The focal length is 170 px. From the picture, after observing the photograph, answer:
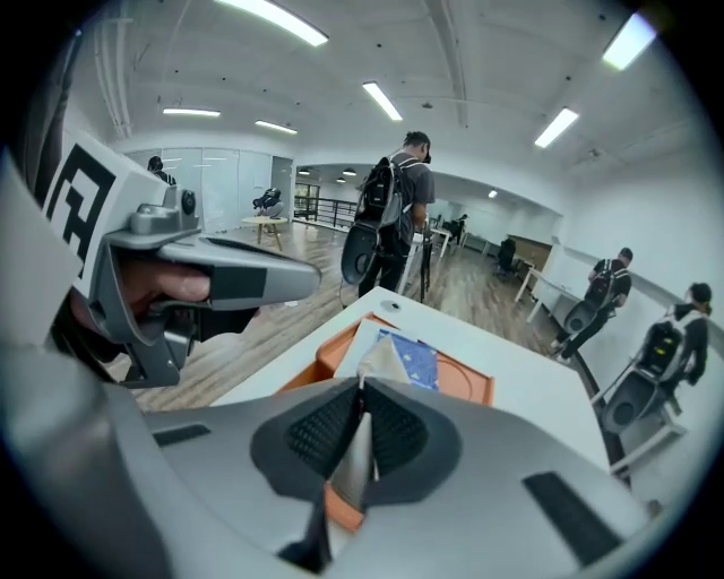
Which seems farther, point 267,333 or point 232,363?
point 267,333

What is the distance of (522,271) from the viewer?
3.784m

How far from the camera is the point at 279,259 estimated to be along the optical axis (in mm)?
107

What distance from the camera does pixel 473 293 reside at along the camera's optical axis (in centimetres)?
266.4

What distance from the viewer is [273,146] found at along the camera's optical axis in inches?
152.97

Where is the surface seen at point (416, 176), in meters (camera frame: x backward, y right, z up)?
(-0.911, 0.326, 0.720)

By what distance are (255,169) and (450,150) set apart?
5209 millimetres

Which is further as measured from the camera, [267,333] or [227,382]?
[267,333]

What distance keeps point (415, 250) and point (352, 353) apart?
1898 millimetres

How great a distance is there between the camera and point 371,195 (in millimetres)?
1018

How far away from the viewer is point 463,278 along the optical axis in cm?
325.4

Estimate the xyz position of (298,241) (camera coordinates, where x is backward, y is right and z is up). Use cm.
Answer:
(-368.0, -151.1, 119.2)

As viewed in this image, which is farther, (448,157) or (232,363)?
(448,157)

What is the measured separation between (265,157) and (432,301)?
5947 millimetres

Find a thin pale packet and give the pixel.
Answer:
(382, 361)

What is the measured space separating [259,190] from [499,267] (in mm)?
7414

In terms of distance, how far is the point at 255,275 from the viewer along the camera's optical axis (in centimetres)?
8.7

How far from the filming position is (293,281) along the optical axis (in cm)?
10.8
